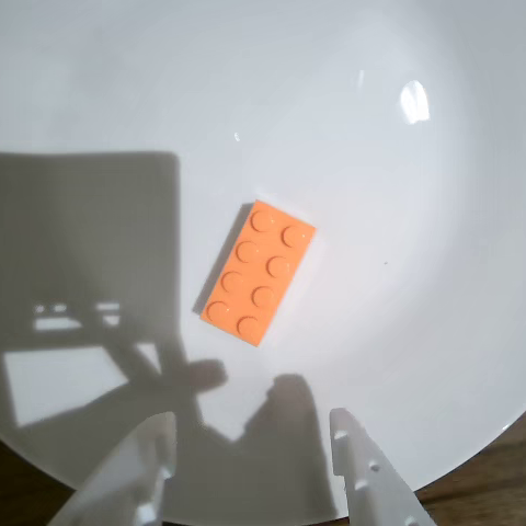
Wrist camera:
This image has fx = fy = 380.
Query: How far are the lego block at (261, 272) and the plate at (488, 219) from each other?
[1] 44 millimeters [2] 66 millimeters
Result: [2]
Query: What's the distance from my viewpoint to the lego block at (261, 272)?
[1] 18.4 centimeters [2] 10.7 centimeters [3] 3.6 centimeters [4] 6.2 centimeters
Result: [2]
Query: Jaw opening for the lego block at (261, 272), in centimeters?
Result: 1.9 centimeters.
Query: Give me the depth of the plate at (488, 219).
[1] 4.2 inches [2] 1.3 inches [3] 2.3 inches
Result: [1]
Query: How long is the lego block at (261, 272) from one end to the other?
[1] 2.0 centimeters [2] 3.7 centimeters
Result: [2]
